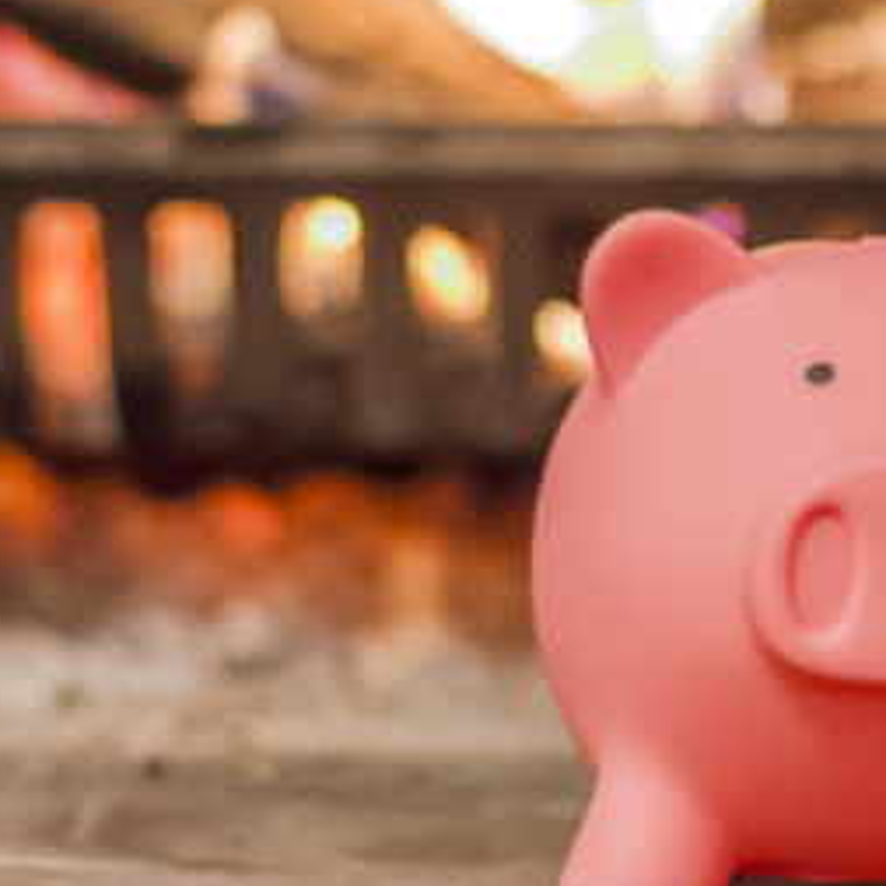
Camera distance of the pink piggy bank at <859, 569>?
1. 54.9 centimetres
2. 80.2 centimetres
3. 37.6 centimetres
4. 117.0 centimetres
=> 1
